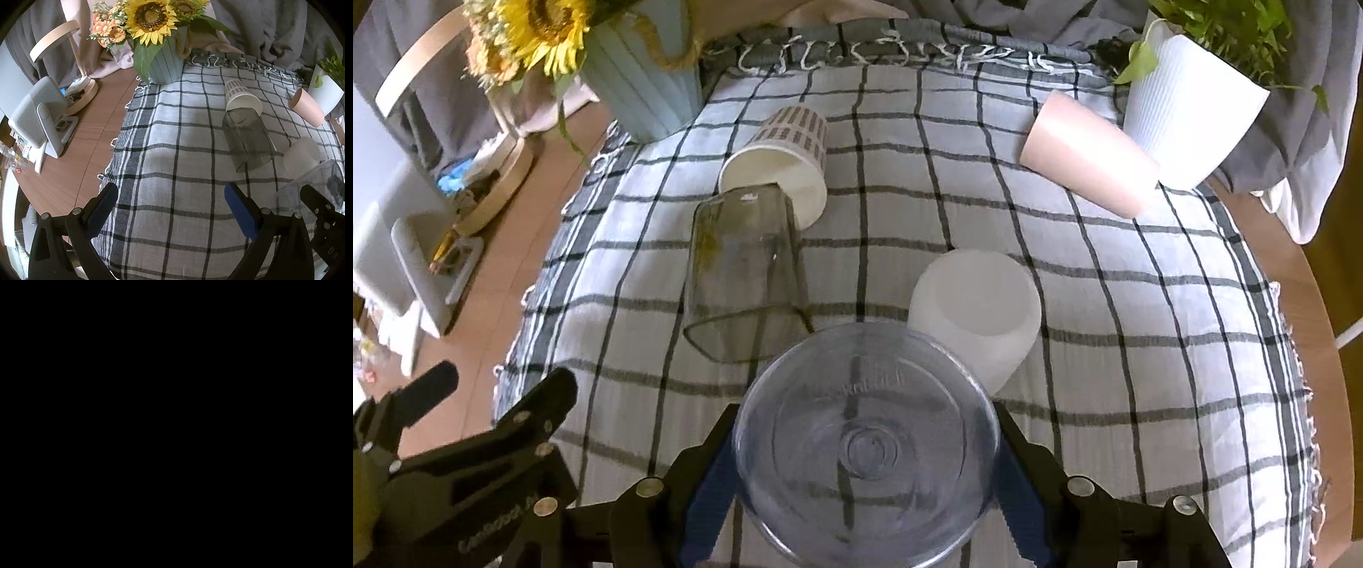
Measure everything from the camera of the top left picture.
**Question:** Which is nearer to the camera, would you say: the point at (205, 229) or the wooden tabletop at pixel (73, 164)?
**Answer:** point at (205, 229)

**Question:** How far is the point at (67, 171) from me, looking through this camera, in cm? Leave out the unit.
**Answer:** 23.8

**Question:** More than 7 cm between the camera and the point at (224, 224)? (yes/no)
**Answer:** Yes

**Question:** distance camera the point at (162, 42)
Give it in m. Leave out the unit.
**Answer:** 0.166

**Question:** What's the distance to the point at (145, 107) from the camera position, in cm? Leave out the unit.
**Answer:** 29.1

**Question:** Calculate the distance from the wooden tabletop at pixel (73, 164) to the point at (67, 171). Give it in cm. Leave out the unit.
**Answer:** 2.7

